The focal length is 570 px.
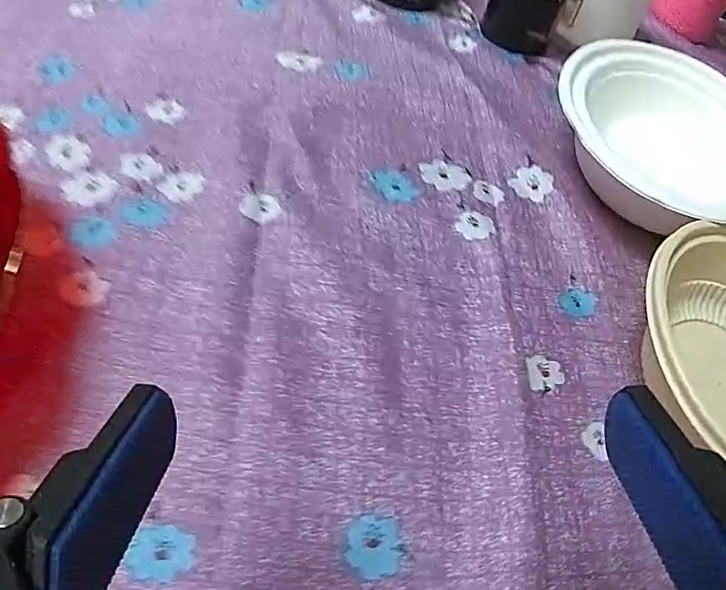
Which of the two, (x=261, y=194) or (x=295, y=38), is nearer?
(x=261, y=194)

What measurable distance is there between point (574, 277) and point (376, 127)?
13.3 centimetres

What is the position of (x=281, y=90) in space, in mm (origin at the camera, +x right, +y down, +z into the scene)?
(-47, -115, 309)

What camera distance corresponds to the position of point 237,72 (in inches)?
12.28

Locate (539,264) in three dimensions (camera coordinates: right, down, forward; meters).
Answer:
(0.086, -0.014, 0.269)

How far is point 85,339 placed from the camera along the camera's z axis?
0.203 meters

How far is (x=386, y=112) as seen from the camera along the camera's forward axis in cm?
31.4

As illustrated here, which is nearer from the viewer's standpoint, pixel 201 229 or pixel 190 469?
pixel 190 469

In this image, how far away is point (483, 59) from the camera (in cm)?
37.1

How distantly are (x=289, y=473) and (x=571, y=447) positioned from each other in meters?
0.112

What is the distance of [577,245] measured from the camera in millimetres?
281

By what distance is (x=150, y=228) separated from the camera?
0.238 meters

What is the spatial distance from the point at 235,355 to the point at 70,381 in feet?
0.212

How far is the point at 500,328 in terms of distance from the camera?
0.239 meters

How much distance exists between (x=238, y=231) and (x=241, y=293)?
33 mm

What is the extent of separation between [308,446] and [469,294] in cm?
10.0

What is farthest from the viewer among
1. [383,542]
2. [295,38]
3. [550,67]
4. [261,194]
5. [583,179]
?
[550,67]

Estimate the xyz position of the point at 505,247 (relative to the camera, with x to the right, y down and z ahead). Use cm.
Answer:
(6.9, -2.3, 27.2)

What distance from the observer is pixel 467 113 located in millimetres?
327

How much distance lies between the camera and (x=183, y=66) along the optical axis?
30.7 cm

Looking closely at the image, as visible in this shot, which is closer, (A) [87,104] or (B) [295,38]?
(A) [87,104]

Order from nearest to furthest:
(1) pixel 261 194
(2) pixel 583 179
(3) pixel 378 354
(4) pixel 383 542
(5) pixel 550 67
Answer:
(4) pixel 383 542, (3) pixel 378 354, (1) pixel 261 194, (2) pixel 583 179, (5) pixel 550 67
